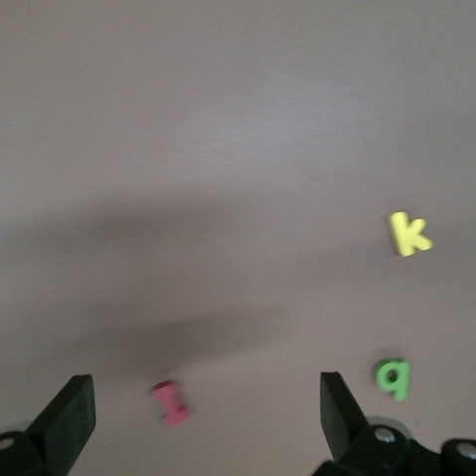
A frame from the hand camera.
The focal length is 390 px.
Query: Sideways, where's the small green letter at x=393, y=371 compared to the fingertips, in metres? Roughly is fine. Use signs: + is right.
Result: +0.14
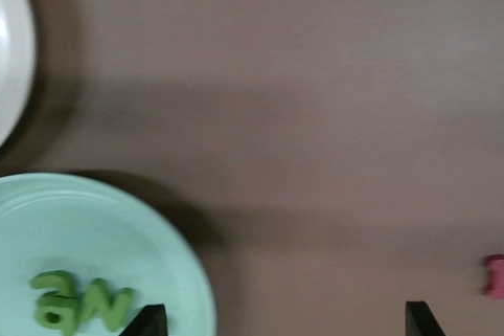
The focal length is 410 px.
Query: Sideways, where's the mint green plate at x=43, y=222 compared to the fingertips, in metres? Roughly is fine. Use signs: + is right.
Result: -0.17
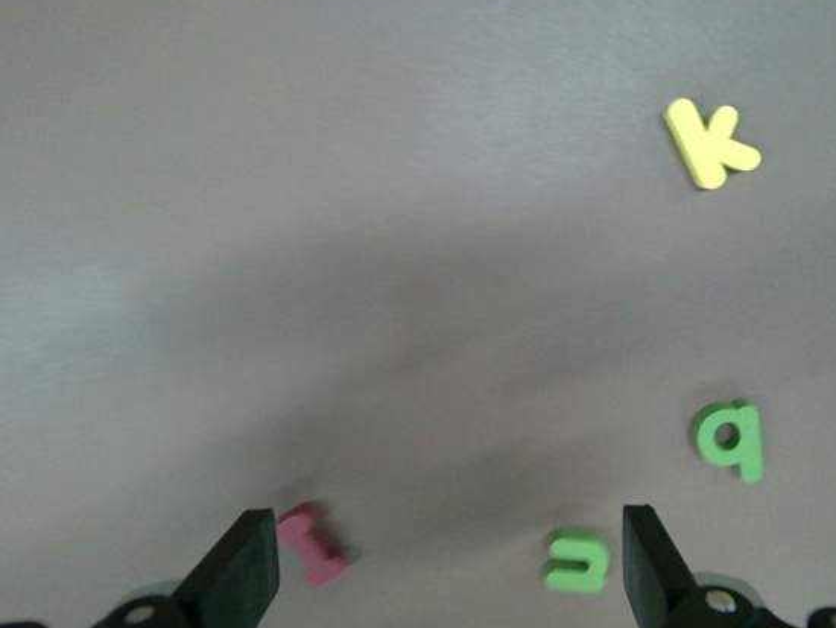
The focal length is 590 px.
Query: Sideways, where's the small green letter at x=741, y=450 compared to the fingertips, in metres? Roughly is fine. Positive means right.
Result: +0.11
